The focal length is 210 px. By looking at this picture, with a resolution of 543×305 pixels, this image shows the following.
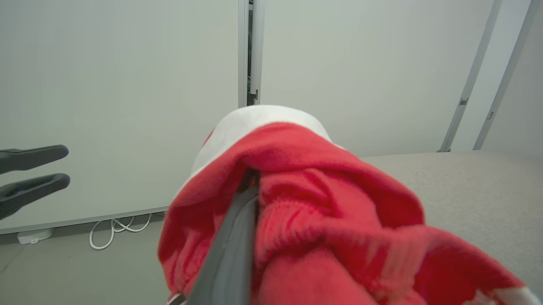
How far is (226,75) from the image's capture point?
26.69 inches

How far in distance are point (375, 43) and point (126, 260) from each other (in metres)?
1.186

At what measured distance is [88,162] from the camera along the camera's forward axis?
0.643m

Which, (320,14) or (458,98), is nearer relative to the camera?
(320,14)

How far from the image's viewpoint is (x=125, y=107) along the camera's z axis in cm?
61.8

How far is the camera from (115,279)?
602 millimetres

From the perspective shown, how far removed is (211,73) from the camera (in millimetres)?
661

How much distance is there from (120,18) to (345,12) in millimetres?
700

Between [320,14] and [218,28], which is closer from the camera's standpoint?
[218,28]

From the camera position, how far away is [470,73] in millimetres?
1020

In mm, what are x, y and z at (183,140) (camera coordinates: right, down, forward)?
(-295, -36, 717)

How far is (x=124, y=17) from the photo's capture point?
533mm

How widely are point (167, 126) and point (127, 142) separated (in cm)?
13.2

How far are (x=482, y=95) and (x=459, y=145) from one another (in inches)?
11.48

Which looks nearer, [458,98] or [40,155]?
[40,155]

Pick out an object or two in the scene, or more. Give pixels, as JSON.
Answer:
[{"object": "clothing", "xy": [318, 203]}]

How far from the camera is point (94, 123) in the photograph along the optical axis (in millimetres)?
608

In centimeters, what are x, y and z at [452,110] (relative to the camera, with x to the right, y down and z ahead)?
(102.6, -23.0, 112.0)
